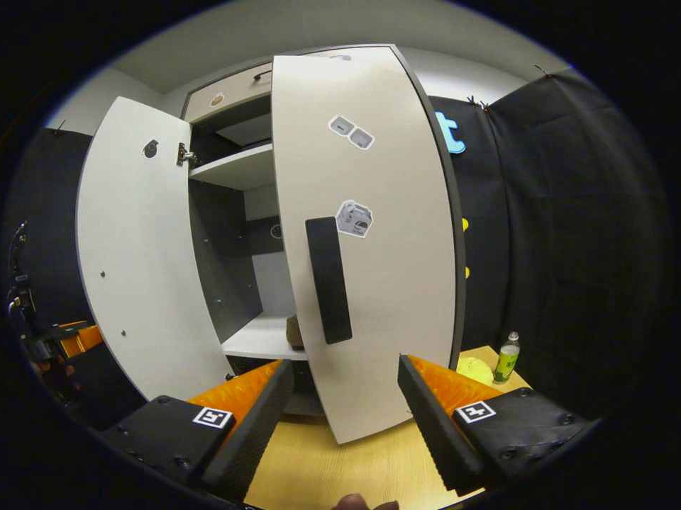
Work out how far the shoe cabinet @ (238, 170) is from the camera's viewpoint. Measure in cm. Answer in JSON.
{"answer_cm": 44.3}

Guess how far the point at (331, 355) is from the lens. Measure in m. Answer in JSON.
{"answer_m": 0.293}

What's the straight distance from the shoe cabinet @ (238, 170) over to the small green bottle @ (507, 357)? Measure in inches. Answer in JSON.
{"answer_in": 36.7}

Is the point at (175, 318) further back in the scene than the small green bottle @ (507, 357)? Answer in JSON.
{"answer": false}

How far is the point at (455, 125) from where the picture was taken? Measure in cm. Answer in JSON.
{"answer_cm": 88.5}

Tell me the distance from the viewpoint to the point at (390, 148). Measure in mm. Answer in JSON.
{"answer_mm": 292}

